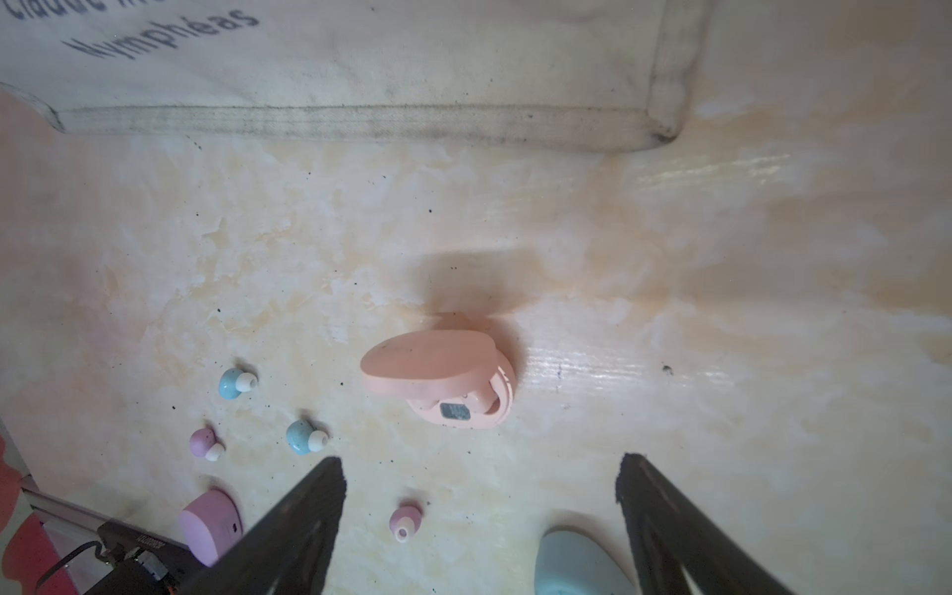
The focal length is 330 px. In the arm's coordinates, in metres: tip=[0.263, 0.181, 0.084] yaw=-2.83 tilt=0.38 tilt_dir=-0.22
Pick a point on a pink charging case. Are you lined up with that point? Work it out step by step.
Pink charging case: at (444, 381)
Where the gripper would land: (529, 357)
Offset right in the picture ≈ -0.022 m
Offset up in the picture ≈ 0.011 m (measured parallel to the ground, though from here the point appears below the landing spot)
Picture right, in the arm's axes = (cos(yaw), sin(yaw)) = (cos(-2.83), sin(-2.83)) = (-0.952, -0.307)
Picture up, in the arm's axes = (-sin(yaw), cos(yaw)) = (0.307, -0.952)
Move = offset right × picture right + offset up × picture up = -0.022 × (-0.952, -0.307) + 0.011 × (0.307, -0.952) = (0.024, -0.004) m
New position = tip + move = (0.263, 0.181) + (0.024, -0.004) = (0.287, 0.177) m
Distance to move = √(0.024² + (-0.004)²) = 0.024 m
Lined up (within 0.02 m)? 0.024 ≥ 0.02, so no
